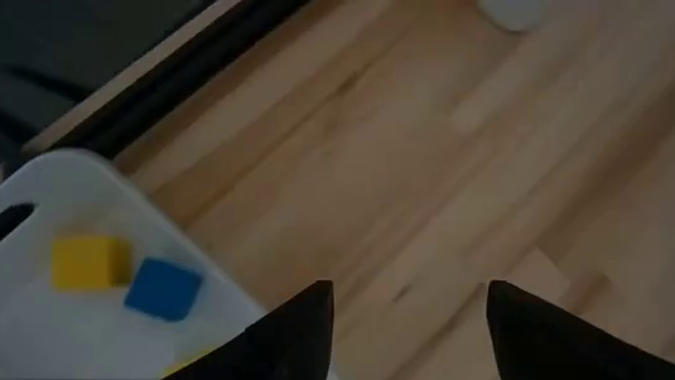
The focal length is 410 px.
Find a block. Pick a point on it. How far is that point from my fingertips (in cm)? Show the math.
Where the fingertips would meet: pixel (416, 302), depth ≈ 11.0 cm
Block: pixel (164, 289), depth ≈ 25.0 cm
Ahead = object depth - fingertip depth = 25.0 - 11.0 = 14.0 cm
Right of the fingertips ≈ -14.2 cm
Down from the fingertips ≈ 1.7 cm
Total distance = sqrt(ahead^2 + right^2 + down^2) = sqrt(14.0^2 + (-14.2)^2 + 1.7^2) = 20.0 cm
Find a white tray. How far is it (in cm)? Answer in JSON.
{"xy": [49, 335], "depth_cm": 25.4}
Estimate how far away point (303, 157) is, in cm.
29.2
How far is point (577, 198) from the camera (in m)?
0.324
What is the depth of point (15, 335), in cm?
25.1
